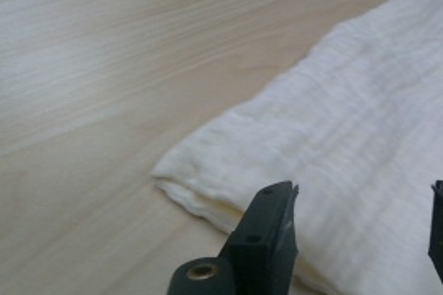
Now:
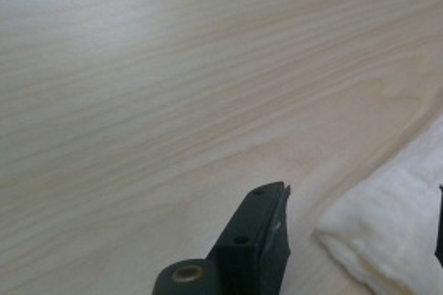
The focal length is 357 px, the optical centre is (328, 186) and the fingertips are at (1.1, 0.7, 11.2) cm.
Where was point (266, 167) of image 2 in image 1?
[112, 136]
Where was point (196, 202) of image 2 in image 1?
[32, 172]
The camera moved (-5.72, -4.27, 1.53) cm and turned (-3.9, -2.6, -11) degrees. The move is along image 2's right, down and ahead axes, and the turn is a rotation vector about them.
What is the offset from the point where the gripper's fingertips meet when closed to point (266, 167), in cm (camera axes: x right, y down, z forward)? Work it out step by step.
Same point in image 1: (112, 136)
Lens distortion: small
Without the rotation = (112, 136) rotated by (3.9, 2.6, 11) degrees = (146, 74)
Shift in x = 146 - 266 = -120 px
Pixels from centre = 146 - 328 = -182 px
Depth = (focal length * move right - pixels from centre * move ahead) / shift = (357 * (-5.72) - (-182) * 1.53) / (-120) = (-2042.04 - (-278.46)) / (-120) = -1763.58 / (-120) = 14.7 cm
Right of the camera = (x - centre x) * depth / focal length = (266 - 328) * 14.7 / 357 = -2.6 cm
Down from the camera = (y - centre y) * depth / focal length = (167 - 186) * 14.7 / 357 = -0.8 cm
From the fingertips = (right, down, depth) - fingertips = (-2.6, -0.8, 14.7) - (1.1, 0.7, 11.2) = (-3.7, -1.5, 3.5) cm
Between the fingers? no
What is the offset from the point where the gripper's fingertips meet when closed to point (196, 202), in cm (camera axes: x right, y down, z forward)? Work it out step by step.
Same point in image 1: (32, 172)
Lens distortion: small
Without the rotation = (32, 172) rotated by (3.9, 2.6, 11) degrees = (66, 95)
Shift in x = 66 - 196 = -130 px
Pixels from centre = 66 - 328 = -262 px
Depth = (focal length * move right - pixels from centre * move ahead) / shift = (357 * (-5.72) - (-262) * 1.53) / (-130) = (-2042.04 - (-400.86)) / (-130) = -1641.18 / (-130) = 12.6 cm
Right of the camera = (x - centre x) * depth / focal length = (196 - 328) * 12.6 / 357 = -4.7 cm
Down from the camera = (y - centre y) * depth / focal length = (202 - 186) * 12.6 / 357 = 0.6 cm
From the fingertips = (right, down, depth) - fingertips = (-4.7, 0.6, 12.6) - (1.1, 0.7, 11.2) = (-5.8, -0.1, 1.4) cm
Between the fingers? no
